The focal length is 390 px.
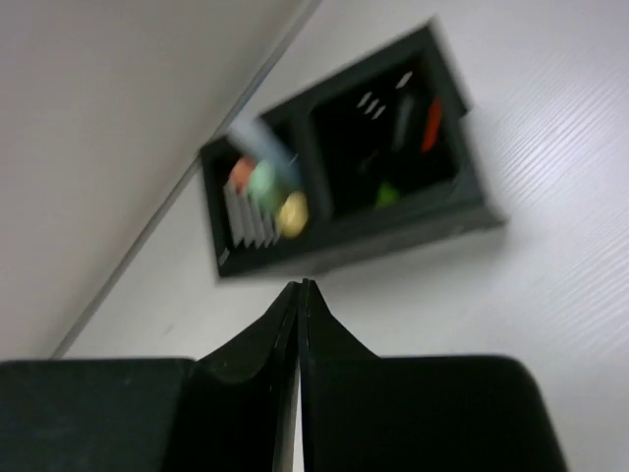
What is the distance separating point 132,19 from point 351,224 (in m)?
0.28

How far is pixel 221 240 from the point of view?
27.8 centimetres

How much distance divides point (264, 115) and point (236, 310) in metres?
0.24

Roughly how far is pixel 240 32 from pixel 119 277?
1.204ft

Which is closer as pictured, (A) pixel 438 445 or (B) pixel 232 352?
(A) pixel 438 445

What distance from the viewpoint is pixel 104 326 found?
55.9cm

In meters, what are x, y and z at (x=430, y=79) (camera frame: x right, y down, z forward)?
(0.062, -0.087, 0.210)

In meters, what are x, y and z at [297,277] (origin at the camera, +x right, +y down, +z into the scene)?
(-0.018, 0.037, 0.374)

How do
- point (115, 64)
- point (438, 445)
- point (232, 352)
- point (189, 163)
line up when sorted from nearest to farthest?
point (438, 445), point (232, 352), point (115, 64), point (189, 163)

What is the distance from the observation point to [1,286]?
471mm

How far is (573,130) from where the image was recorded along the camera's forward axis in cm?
28.5

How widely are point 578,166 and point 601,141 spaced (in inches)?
0.88

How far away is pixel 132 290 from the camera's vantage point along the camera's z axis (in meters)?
0.53

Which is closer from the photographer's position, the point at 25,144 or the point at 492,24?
the point at 492,24

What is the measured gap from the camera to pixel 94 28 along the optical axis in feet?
1.06

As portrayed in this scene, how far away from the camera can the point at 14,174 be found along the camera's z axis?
375 millimetres

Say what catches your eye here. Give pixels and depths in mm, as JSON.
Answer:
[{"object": "pastel markers", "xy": [263, 186], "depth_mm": 252}, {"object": "organiser", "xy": [393, 236], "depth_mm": 229}, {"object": "dark markers", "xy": [405, 119], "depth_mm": 233}]

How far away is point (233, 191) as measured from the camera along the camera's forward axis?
0.29 meters
